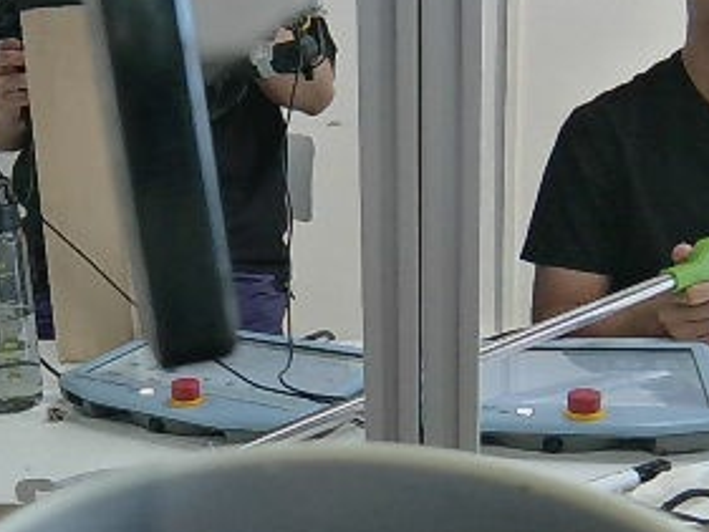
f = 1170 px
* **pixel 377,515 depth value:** 14 cm
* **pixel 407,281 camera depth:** 61 cm
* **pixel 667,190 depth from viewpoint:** 154 cm
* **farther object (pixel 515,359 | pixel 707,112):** Pixel 707,112
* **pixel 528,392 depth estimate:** 110 cm
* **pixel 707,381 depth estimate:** 111 cm
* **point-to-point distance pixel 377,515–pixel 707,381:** 101 cm
